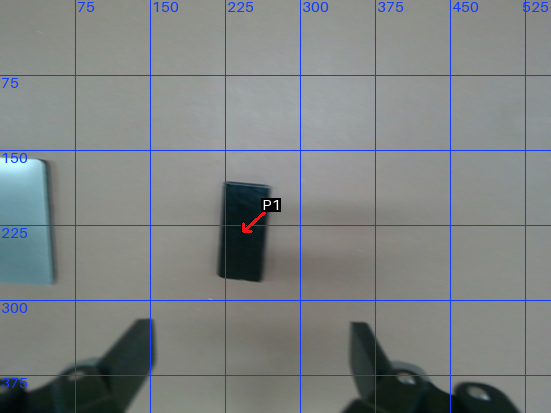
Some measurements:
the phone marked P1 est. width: 70 mm
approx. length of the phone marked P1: 155 mm
